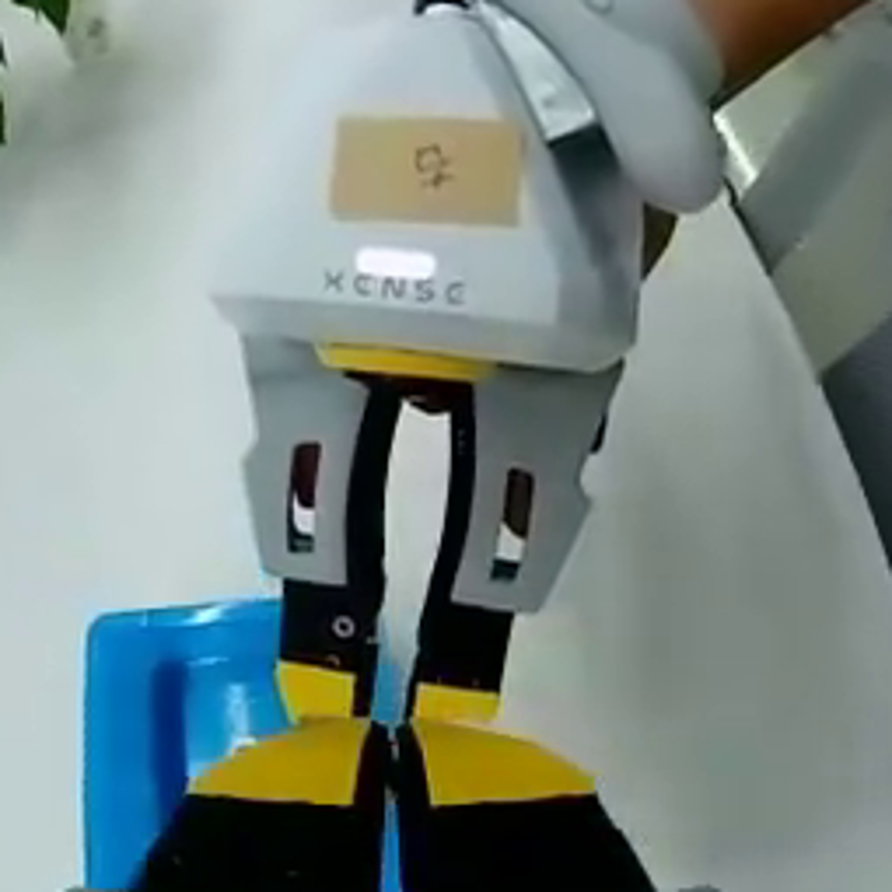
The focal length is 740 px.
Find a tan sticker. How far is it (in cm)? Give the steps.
Location: (452, 173)
Opposite edges: (334, 167), (523, 174)
Size in the image = √((523 - 334)² + (174 - 167)²) = 189 px
True size ≈ 2.6 cm
Distance = focal length × true size / size in the image = 740 × 2.6 / 189 = 10.2 cm
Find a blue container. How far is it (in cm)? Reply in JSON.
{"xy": [180, 680], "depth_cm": 31.1}
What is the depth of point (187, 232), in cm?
49.3
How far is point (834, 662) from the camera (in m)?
0.27
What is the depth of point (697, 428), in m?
0.35
